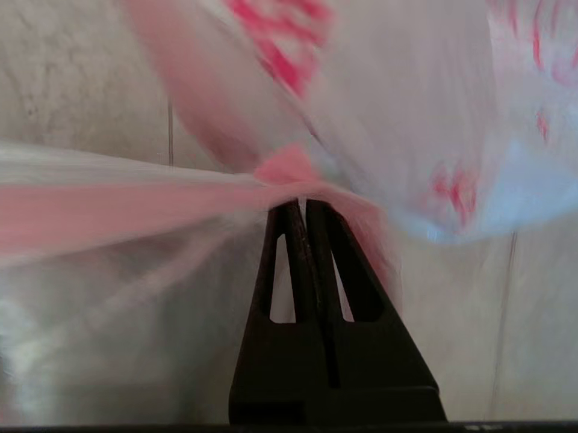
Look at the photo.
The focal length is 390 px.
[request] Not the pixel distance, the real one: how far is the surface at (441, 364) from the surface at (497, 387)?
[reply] 5.5 centimeters
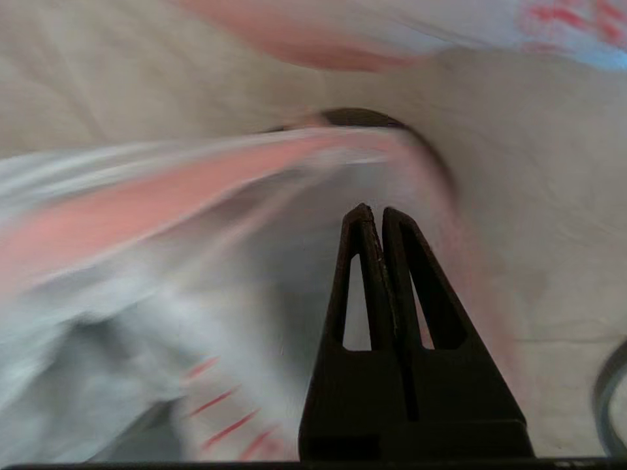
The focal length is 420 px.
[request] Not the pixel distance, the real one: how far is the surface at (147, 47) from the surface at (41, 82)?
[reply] 17.9 centimeters
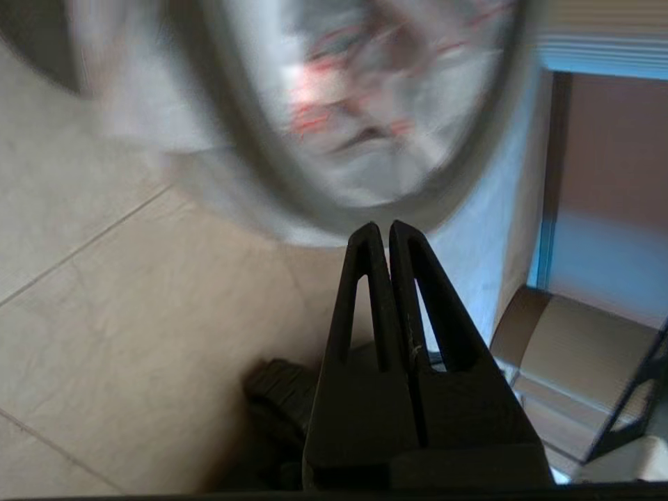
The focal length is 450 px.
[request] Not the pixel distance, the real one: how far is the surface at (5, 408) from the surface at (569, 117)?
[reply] 117.7 centimeters
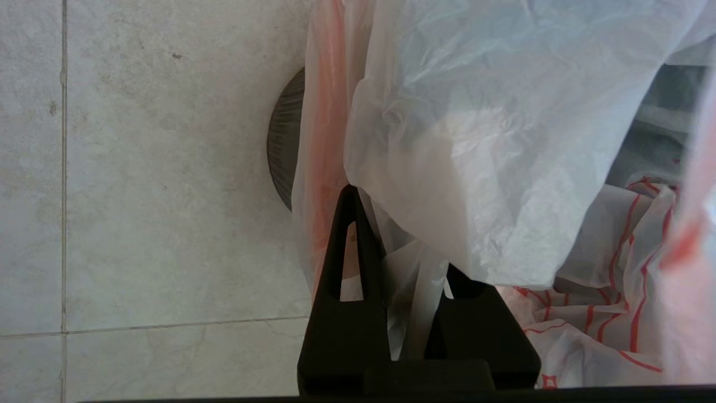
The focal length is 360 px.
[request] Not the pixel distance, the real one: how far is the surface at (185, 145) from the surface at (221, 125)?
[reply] 3.6 centimeters
